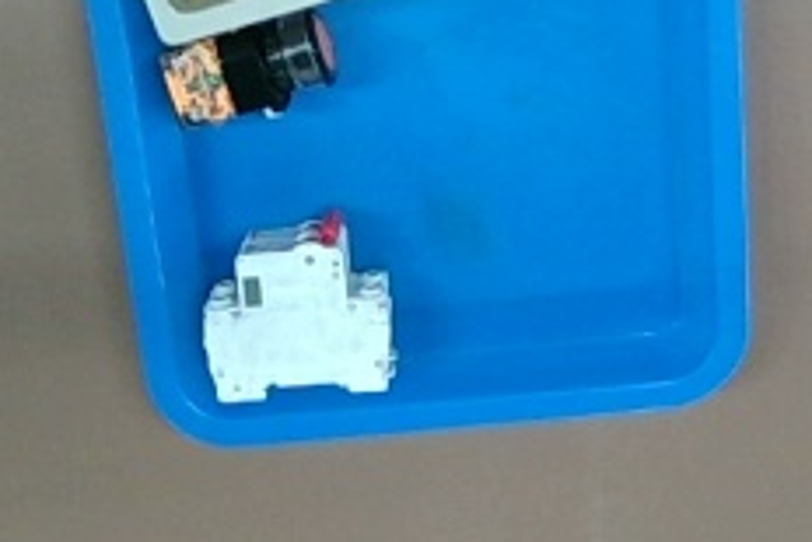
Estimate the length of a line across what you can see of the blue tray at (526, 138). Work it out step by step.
Physical size: about 26.0 cm
Edge pixels: (96, 54), (735, 5)
Apparent size = sqrt((735 - 96)^2 + (54 - 5)^2) = 641 px
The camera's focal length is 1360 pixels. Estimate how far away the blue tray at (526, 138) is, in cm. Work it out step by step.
Distance from the camera = focal length * physical size / apparent size = 1360 * 26.0 / 641 = 55.2 cm
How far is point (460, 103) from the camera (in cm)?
59.0
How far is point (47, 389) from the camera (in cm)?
61.8
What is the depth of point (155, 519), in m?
0.64
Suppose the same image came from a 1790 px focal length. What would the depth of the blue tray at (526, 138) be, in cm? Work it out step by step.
Distance from the camera = focal length * physical size / apparent size = 1790 * 26.0 / 641 = 72.6 cm
